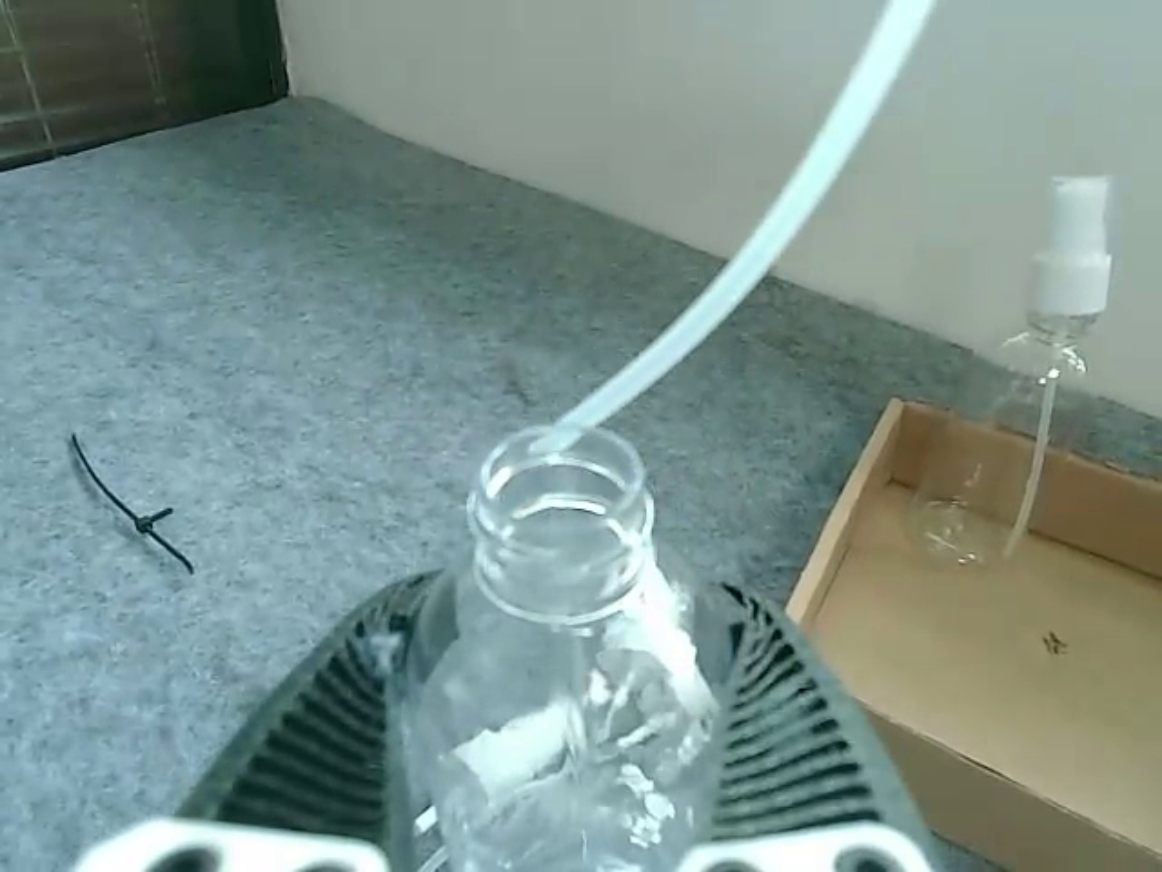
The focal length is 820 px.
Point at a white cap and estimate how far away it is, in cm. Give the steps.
Pixel: (1072, 271)
Endpoints: (1070, 177), (1070, 315)
Span in the image = 315 - 177 = 138 px
True span ≈ 4.2 cm
Depth = focal length × true span / span in the image = 820 × 4.2 / 138 = 25.0 cm
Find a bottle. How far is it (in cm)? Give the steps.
Pixel: (974, 500)
Endpoints: (949, 558), (1105, 220)
Span in the image = √((1105 - 949)² + (558 - 220)²) = 372 px
True span ≈ 13.7 cm
Depth = focal length × true span / span in the image = 820 × 13.7 / 372 = 30.2 cm
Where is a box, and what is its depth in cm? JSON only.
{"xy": [1006, 680], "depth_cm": 28.0}
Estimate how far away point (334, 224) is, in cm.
52.6
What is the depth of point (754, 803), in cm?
8.3
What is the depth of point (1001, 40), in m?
0.379
